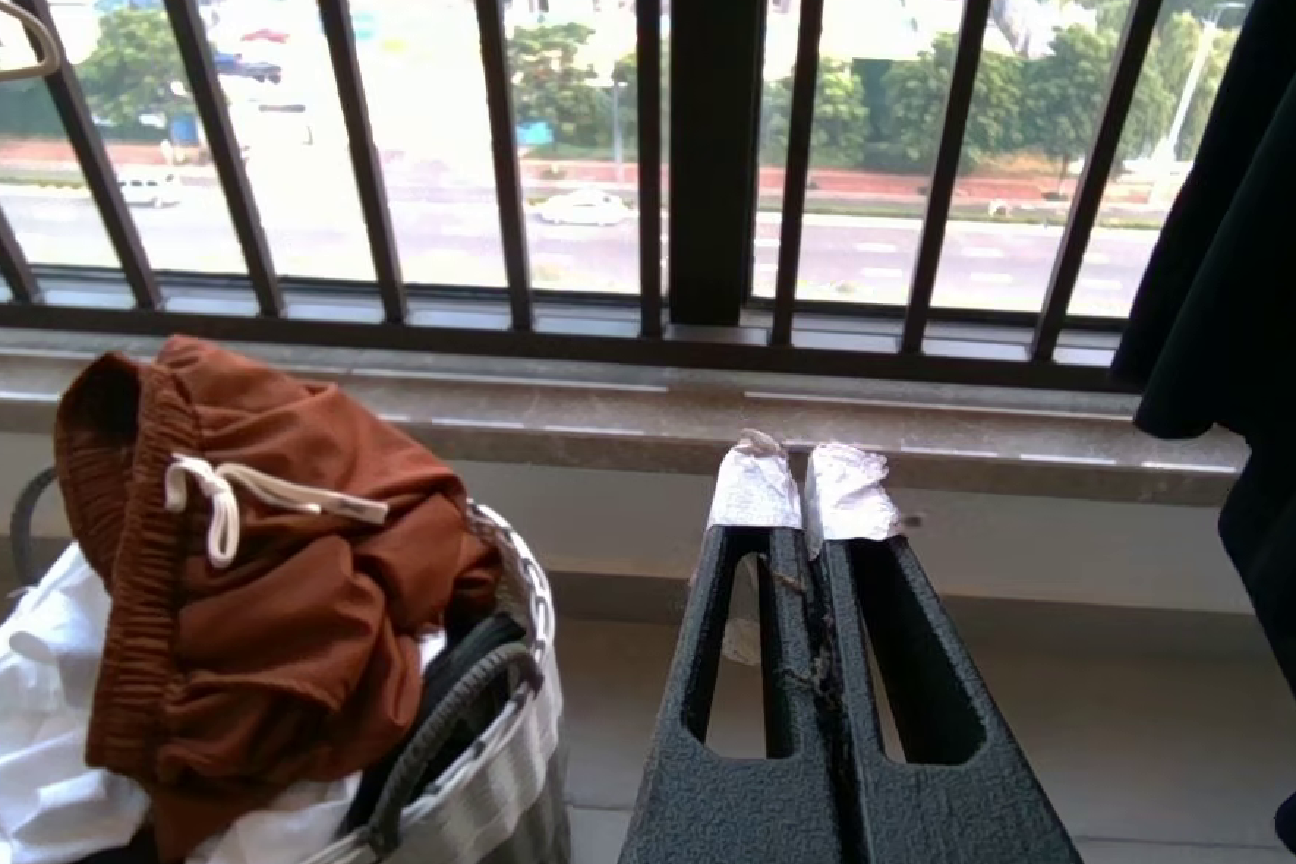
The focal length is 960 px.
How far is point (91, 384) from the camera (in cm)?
59.3
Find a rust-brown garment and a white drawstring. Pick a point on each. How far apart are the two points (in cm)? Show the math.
Rust-brown garment: at (261, 653), depth ≈ 54.3 cm
White drawstring: at (293, 497), depth ≈ 58.4 cm
Offset across the image ≈ 9.0 cm
Depth offset = 58.4 - 54.3 = 4.1 cm
Distance = sqrt(offset across the image^2 + depth offset^2) = sqrt(9.0^2 + 4.1^2) = 9.9 cm
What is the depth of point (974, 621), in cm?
107.5
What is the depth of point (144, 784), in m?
0.537
